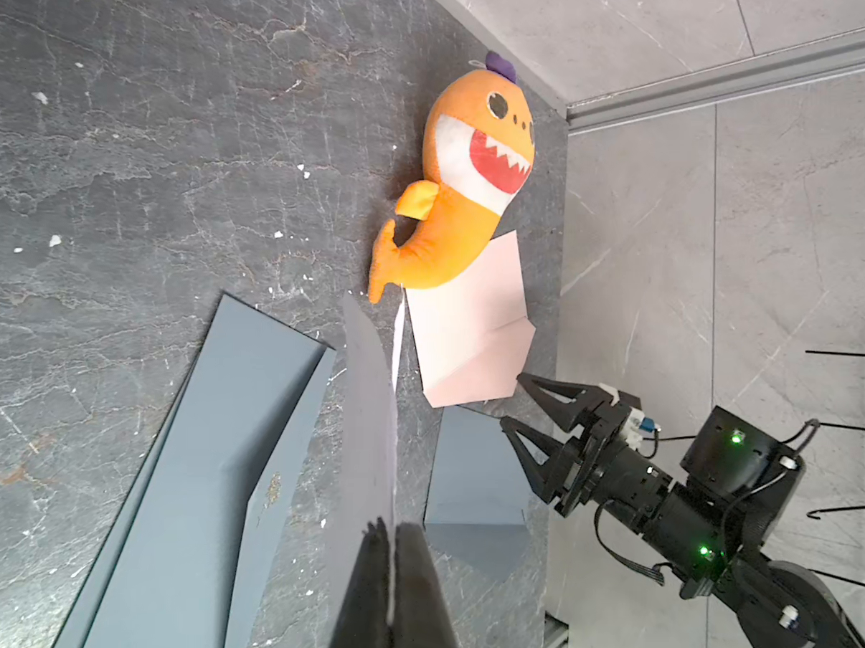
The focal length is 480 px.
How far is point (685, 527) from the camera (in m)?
0.39
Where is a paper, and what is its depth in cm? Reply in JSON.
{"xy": [477, 492], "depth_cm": 54.5}
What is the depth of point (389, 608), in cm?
7.5
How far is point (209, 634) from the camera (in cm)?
31.1
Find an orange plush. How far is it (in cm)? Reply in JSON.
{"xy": [477, 134], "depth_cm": 41.3}
